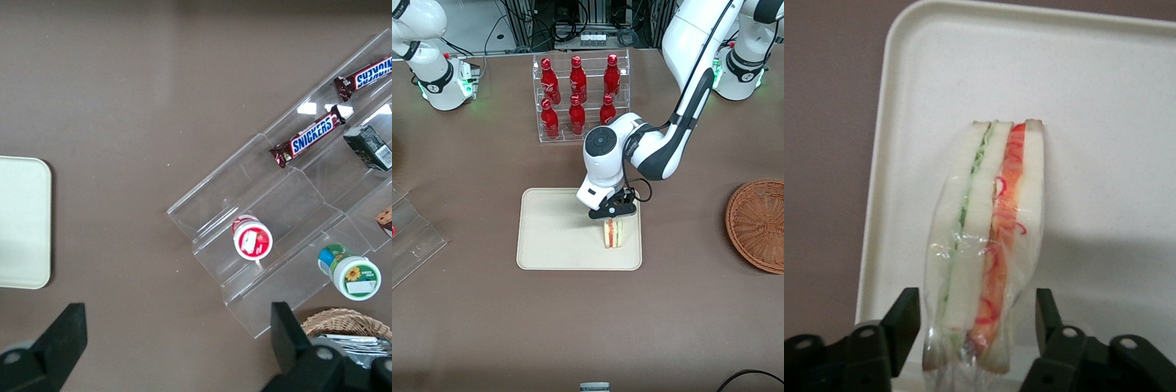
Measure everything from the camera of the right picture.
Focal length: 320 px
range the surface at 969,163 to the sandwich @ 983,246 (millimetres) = 58
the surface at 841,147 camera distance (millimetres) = 234
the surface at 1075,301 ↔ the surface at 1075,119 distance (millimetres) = 123
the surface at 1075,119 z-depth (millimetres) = 205
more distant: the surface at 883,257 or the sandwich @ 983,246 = surface at 883,257
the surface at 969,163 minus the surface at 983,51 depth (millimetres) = -28
